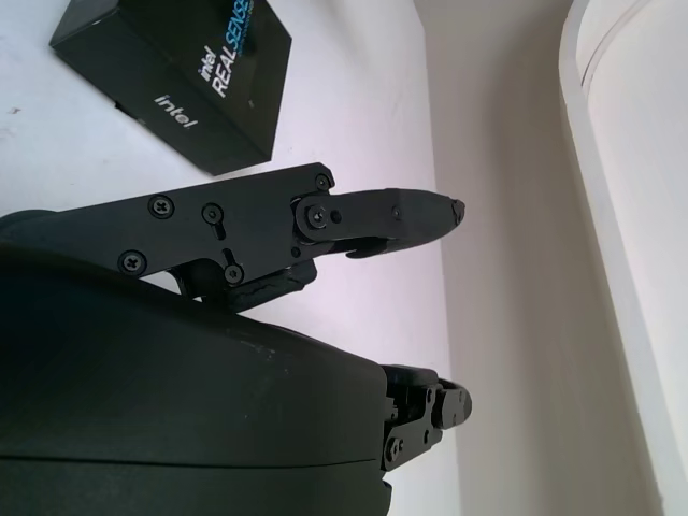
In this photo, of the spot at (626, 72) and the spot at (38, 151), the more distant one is the spot at (626, 72).
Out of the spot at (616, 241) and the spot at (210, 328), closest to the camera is the spot at (210, 328).
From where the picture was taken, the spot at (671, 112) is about 59 cm away.
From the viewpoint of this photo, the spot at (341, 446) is 8 cm away.
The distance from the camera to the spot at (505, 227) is 61 cm.
